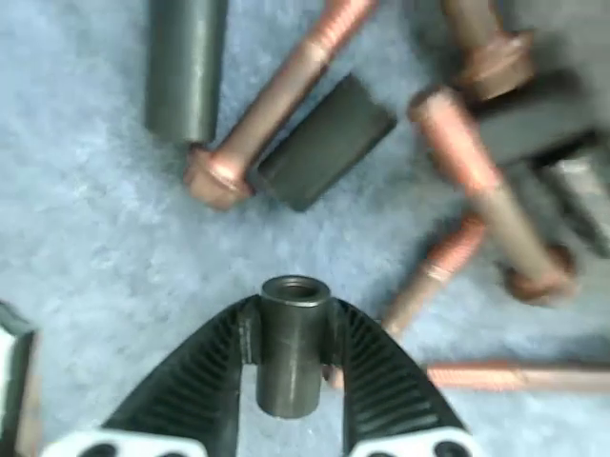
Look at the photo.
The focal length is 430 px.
Relative to the camera, the copper bolt at (x=277, y=106) sits at a depth of 4.1 inches.
Of the surface at (x=434, y=152) and the surface at (x=86, y=168), the one sitting further away is the surface at (x=86, y=168).
In this image, the depth of the surface at (x=360, y=25) is roughly 4.0 inches.
Along the camera's viewing axis, the dark sleeve at (x=291, y=366) is 4.4 inches out.
The distance between the lens and the grey carpet at (x=87, y=239) is 5.1 inches.
As for the surface at (x=222, y=411) and the surface at (x=85, y=150), the farther away is the surface at (x=85, y=150).
The real-world distance between the grey carpet at (x=87, y=239) and the copper bolt at (x=277, y=106) is approximately 2.9 inches.
In camera coordinates, the surface at (x=368, y=364) has a depth of 3.8 inches.
